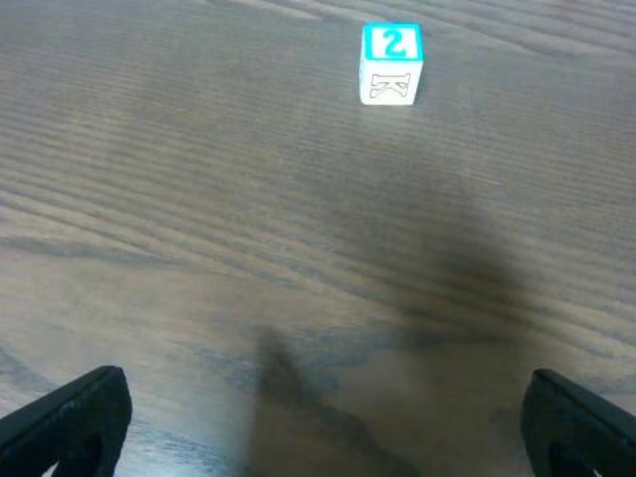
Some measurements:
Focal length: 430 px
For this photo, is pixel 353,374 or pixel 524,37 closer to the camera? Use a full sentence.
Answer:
Depth-wise, of pixel 353,374 and pixel 524,37, the nearer is pixel 353,374.
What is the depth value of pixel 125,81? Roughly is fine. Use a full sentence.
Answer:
Pixel 125,81 has a depth from the camera of 25 cm.
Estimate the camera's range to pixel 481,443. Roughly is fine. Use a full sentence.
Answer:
The range from the camera to pixel 481,443 is 16 cm.
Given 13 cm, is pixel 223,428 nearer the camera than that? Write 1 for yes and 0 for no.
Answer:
0
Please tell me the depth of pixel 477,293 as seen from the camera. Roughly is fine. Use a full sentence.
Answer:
The camera sees pixel 477,293 at a depth of 19 cm.
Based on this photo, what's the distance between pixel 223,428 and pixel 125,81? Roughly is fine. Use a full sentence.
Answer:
From pixel 223,428 to pixel 125,81 it is 20 cm.
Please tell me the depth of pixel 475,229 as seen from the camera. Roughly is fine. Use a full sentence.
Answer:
Along the camera's viewing axis, pixel 475,229 is 20 cm out.
